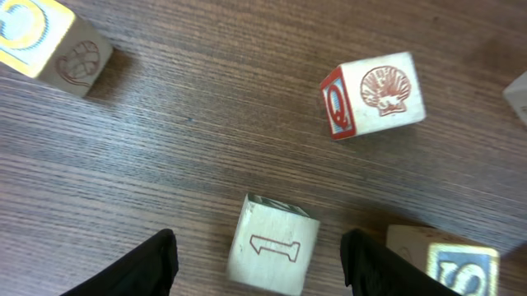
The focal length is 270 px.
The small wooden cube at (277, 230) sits 4 inches from the camera.
